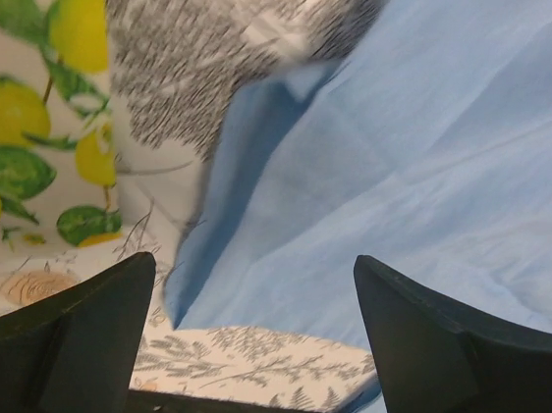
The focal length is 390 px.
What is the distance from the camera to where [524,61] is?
6.57 inches

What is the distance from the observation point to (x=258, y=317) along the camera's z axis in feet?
0.72

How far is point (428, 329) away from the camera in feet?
0.28

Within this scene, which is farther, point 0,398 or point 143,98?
point 143,98

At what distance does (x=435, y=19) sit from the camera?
145 millimetres

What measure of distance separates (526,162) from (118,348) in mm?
216

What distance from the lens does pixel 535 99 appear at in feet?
0.60

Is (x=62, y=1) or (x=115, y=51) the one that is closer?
(x=62, y=1)

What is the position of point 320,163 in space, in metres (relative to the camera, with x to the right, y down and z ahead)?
(0.019, -0.018, 0.167)

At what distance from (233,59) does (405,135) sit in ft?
0.26

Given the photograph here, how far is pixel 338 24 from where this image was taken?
135 mm

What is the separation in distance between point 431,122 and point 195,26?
4.10 inches

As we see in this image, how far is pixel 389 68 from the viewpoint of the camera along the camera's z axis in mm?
149

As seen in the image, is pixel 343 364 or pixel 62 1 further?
pixel 343 364

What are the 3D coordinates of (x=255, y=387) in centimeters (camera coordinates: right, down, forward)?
(-1.4, 12.9, 27.1)

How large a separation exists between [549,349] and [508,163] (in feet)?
0.58

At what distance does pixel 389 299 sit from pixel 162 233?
100mm

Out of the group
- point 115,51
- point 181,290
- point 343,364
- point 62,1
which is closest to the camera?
point 62,1

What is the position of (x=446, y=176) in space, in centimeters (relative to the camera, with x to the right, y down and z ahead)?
(8.5, -1.5, 19.7)

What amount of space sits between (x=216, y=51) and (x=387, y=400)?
0.398ft

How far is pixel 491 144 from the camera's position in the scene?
7.53 inches

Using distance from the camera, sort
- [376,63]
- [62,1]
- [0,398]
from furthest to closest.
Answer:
[376,63] → [62,1] → [0,398]

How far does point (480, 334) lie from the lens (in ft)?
0.24
